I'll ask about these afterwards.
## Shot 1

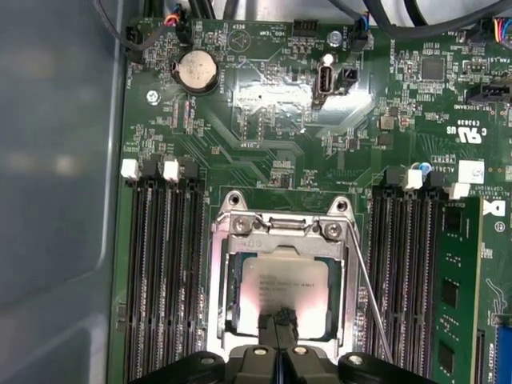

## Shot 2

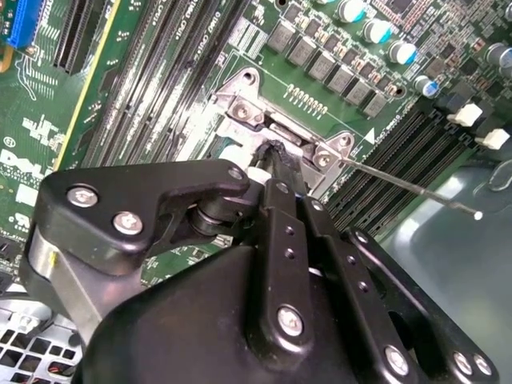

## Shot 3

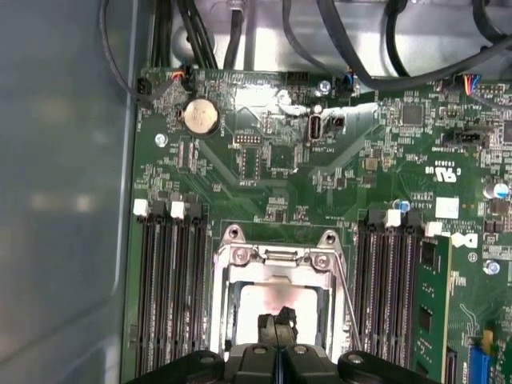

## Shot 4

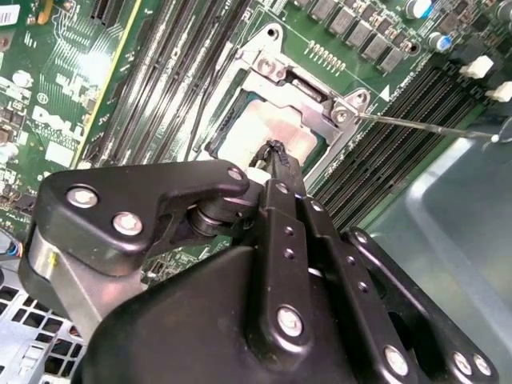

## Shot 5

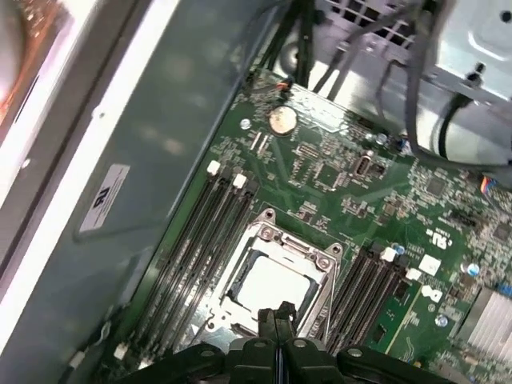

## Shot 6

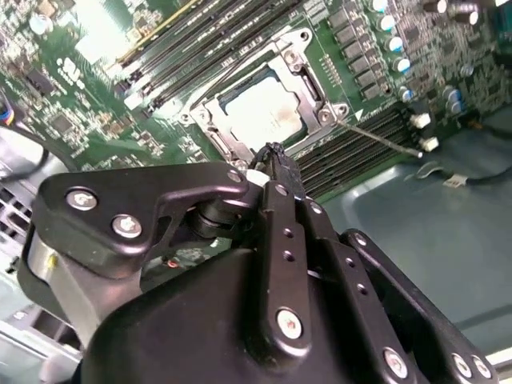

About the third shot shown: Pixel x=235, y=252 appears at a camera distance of 182 mm.
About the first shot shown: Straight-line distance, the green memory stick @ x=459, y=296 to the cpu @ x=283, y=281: 80 mm.
